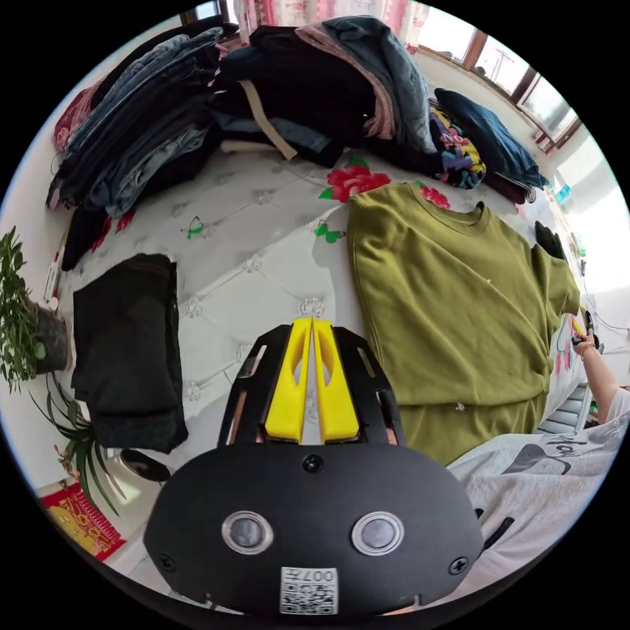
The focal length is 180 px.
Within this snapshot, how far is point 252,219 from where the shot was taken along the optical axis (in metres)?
0.28

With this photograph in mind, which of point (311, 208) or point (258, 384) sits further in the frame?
point (311, 208)

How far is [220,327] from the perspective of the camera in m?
0.26

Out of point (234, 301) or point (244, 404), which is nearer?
point (244, 404)

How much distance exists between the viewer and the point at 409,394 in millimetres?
222

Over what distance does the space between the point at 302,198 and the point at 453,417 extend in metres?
0.46

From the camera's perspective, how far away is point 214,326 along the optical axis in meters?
0.26

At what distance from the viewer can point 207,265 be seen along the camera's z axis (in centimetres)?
26.8

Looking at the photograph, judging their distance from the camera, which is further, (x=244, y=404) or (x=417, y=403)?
(x=417, y=403)

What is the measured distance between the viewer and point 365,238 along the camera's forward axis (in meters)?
0.25

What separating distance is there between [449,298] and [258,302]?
295 mm

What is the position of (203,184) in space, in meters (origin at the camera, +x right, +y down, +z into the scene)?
(-0.248, -0.300, 0.294)

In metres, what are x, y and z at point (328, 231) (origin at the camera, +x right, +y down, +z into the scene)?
(0.019, -0.145, 0.280)

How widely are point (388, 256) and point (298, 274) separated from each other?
0.14m

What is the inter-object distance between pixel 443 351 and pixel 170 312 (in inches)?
16.47

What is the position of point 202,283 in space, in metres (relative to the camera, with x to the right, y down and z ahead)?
(-0.185, -0.060, 0.263)

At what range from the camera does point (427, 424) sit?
0.23 metres

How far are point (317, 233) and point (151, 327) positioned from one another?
289 mm

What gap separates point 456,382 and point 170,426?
0.43 meters

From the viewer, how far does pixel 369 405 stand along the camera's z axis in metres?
0.07

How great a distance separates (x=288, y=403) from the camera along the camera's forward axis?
7.0 cm
